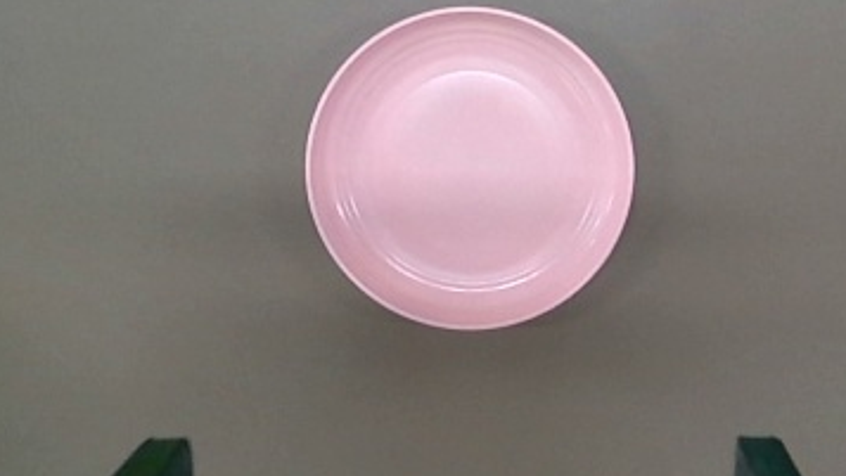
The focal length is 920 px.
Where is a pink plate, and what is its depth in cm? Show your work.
Location: (472, 143)
Edges: (306, 168), (631, 168)
Apparent size = 631 - 306 = 325 px
True size: about 19.6 cm
Distance = focal length * true size / apparent size = 920 * 19.6 / 325 = 55.5 cm
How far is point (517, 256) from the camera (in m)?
0.583
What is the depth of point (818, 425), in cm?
60.3
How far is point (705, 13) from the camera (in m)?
0.573
